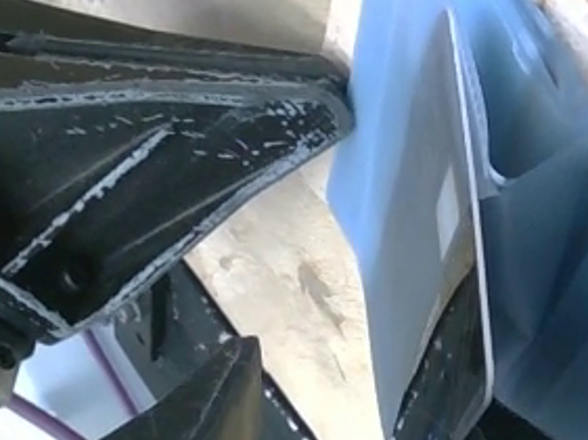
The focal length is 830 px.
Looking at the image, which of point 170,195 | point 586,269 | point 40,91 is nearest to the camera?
point 586,269

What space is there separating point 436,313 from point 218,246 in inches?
6.57

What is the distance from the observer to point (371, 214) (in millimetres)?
175

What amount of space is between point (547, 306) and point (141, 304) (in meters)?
0.250

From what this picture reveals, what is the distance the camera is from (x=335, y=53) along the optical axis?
17.8cm

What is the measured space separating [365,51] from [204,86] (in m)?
0.032

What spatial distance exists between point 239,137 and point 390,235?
0.038 metres

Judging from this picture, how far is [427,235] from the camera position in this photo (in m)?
0.135

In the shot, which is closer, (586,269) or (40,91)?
(586,269)

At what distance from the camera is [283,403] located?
29.1 cm

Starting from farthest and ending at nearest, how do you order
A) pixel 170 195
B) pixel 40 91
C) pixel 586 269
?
pixel 170 195 → pixel 40 91 → pixel 586 269

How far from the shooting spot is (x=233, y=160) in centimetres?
17.5

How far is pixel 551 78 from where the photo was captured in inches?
4.66

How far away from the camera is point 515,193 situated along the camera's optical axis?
4.59 inches

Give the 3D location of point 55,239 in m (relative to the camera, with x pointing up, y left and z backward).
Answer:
(-0.005, 0.052, -0.184)

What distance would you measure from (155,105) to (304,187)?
0.061 m

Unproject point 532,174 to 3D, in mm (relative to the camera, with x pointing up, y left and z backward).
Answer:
(6, -34, -117)

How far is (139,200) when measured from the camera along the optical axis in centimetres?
18.1

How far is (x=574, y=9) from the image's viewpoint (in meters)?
0.115

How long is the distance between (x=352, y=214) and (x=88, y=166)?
5.9cm

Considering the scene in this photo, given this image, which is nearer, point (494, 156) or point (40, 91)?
point (494, 156)

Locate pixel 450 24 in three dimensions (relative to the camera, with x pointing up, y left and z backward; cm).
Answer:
(3.0, -2.5, -12.8)

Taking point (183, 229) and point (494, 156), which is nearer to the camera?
point (494, 156)
